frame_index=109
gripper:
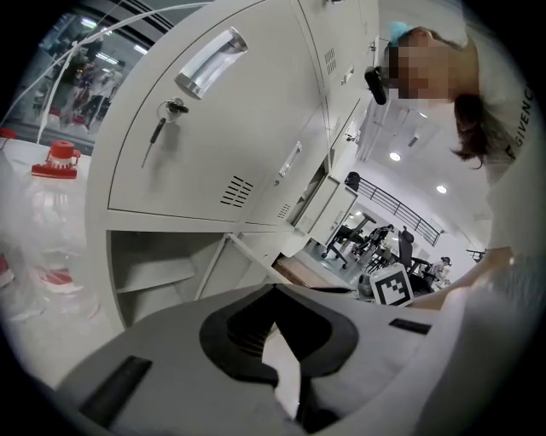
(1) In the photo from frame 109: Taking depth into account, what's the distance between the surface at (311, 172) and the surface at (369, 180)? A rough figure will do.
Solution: Around 7019 mm
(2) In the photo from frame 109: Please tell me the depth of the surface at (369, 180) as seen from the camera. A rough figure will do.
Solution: Around 5509 mm
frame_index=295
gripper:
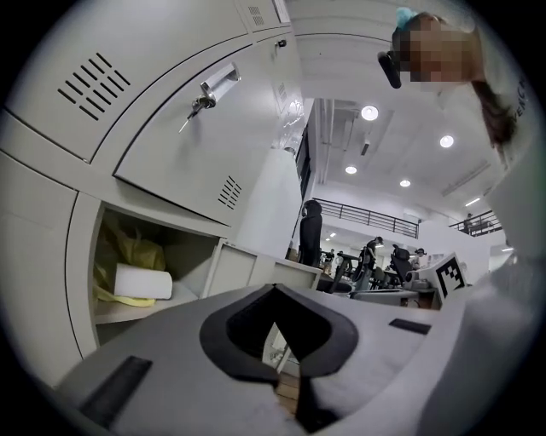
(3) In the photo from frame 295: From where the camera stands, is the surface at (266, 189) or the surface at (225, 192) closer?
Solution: The surface at (225, 192)
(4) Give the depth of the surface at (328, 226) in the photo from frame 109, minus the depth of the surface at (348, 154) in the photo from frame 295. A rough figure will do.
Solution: -3927 mm
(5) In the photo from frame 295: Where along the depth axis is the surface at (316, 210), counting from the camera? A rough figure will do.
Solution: Around 1195 mm
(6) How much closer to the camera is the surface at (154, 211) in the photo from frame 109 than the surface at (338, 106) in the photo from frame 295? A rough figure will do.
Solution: 3079 mm
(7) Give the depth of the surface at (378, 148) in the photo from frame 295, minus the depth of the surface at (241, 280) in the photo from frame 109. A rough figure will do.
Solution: 3481 mm
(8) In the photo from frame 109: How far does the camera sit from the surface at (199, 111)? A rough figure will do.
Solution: Around 122 mm
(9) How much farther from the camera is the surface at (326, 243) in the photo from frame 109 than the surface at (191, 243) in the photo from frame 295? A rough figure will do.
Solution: 453 mm
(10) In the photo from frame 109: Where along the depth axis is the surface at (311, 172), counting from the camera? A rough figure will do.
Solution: Around 534 mm
